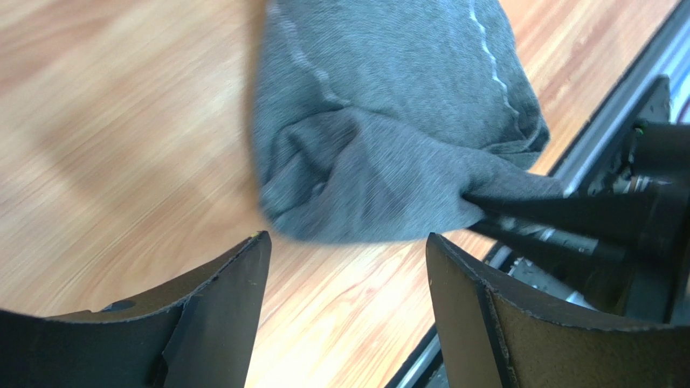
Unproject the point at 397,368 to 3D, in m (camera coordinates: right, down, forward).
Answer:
(0.034, 0.124, 0.253)

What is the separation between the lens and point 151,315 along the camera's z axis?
0.208ft

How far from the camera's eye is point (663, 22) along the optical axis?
0.39 meters

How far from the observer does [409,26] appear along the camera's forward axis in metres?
0.20

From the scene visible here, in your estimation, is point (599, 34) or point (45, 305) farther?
point (599, 34)

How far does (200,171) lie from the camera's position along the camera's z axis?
152 mm

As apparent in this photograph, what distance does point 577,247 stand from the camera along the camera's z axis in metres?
0.15

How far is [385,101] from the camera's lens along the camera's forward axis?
197 mm

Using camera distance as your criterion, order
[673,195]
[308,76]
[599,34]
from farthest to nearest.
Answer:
[599,34] → [308,76] → [673,195]

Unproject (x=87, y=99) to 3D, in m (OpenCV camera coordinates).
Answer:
(-0.095, -0.036, 0.126)

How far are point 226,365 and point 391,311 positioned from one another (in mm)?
157

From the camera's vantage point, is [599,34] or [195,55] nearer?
[195,55]

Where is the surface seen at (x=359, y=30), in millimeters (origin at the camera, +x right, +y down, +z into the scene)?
(5, -86, 180)

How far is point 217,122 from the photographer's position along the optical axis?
5.98 inches

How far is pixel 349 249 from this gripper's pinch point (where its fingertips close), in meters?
0.06

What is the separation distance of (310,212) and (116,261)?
0.08m

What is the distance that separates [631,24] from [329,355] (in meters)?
0.42

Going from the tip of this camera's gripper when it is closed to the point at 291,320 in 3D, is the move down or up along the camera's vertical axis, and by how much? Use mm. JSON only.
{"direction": "down", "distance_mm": 49}

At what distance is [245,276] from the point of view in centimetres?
11.2

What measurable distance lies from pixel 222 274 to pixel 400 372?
21.4 cm

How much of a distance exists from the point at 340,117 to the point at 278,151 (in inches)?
1.39

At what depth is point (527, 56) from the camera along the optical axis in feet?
0.87

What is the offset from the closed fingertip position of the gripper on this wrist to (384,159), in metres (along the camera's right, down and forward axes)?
(0.018, -0.038, 0.026)

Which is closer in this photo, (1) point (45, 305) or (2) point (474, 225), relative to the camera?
(1) point (45, 305)

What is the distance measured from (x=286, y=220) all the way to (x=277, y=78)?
67mm

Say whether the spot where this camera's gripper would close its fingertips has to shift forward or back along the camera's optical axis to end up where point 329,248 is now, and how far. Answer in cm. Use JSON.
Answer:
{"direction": "forward", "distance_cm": 4.9}

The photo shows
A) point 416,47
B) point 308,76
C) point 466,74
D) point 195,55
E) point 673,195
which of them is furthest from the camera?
point 466,74
